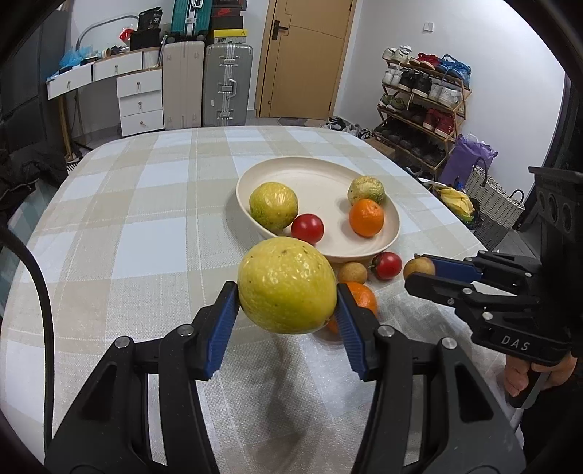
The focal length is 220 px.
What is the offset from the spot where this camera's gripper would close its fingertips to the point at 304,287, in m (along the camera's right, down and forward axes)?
(0.009, -0.009, -0.034)

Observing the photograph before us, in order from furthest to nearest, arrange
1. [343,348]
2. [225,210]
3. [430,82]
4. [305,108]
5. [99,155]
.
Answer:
[305,108]
[430,82]
[99,155]
[225,210]
[343,348]

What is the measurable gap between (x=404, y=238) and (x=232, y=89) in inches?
62.65

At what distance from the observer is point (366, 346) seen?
71mm

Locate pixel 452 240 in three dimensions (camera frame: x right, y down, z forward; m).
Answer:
(0.261, 0.017, 0.280)

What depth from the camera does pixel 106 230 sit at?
0.632ft

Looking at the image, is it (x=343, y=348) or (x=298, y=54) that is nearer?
(x=343, y=348)

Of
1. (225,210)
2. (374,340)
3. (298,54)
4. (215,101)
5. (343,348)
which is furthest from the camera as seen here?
(298,54)

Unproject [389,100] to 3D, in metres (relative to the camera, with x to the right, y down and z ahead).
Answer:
(0.822, -1.011, 1.424)

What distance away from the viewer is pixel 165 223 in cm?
21.9

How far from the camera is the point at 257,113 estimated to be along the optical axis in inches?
81.87

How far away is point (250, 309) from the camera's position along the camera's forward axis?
0.102m

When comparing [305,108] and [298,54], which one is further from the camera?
[305,108]

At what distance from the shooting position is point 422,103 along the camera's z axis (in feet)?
4.107

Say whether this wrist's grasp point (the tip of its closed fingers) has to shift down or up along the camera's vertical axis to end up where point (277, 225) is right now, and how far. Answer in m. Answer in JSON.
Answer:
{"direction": "up", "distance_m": 0.038}

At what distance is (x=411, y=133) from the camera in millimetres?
1459

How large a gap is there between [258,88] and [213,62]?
31.00 inches

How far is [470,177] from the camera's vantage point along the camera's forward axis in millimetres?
816

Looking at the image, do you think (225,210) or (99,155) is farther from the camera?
(99,155)

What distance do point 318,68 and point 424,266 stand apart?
2.520 metres

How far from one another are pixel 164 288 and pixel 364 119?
240.2cm

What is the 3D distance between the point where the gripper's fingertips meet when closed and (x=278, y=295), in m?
0.036

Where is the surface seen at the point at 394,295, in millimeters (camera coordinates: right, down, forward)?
(106, 64, 193)

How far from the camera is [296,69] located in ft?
6.156

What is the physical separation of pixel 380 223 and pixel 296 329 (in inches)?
6.81

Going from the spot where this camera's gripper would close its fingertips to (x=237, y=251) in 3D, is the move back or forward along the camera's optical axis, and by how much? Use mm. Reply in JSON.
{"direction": "forward", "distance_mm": 77}

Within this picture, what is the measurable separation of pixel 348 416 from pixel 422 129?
1.657 meters
